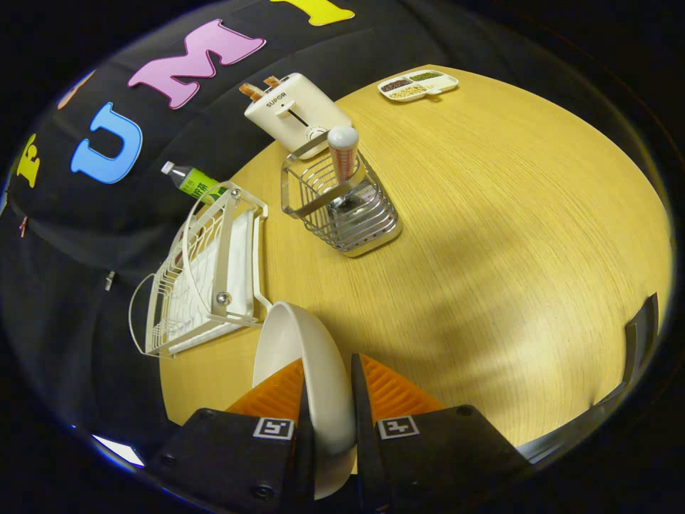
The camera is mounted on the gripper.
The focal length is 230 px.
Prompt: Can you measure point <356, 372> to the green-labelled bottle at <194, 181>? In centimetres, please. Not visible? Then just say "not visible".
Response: 49.3 cm

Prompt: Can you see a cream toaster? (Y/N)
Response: Y

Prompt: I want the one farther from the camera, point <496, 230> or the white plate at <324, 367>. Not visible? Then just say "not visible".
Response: point <496, 230>

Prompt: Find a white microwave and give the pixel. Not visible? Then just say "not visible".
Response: not visible

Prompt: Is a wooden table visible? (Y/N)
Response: Y

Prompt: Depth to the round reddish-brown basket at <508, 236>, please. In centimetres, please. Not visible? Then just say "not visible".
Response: not visible

